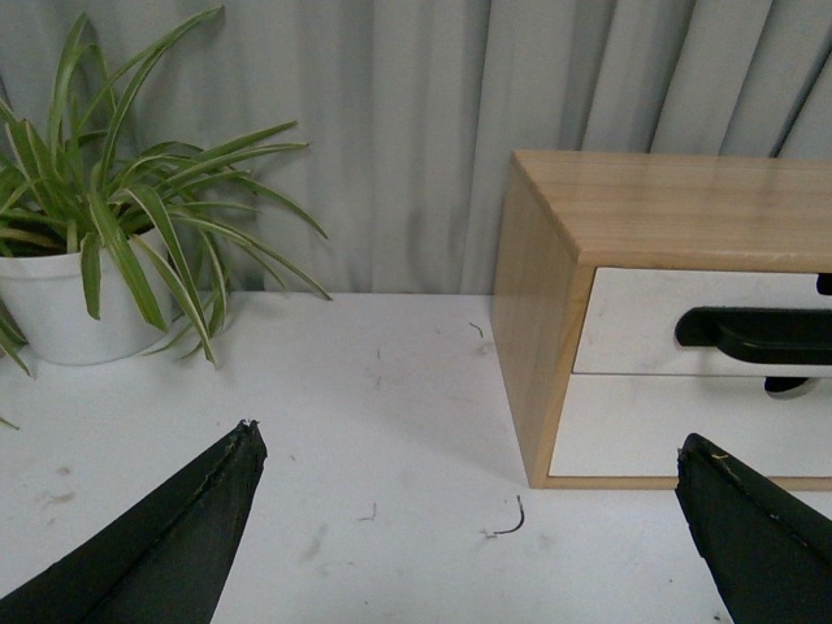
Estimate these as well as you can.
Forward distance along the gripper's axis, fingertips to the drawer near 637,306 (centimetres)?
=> 21.0 centimetres.
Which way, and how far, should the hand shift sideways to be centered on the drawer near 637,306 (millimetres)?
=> Right by 132 millimetres.
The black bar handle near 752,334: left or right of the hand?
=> Right.
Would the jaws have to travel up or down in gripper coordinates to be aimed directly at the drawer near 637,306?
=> Down.
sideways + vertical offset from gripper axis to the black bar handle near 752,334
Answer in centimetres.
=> Right by 19.9 centimetres; down by 9.7 centimetres.
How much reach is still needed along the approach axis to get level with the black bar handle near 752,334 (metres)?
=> 0.192 metres.
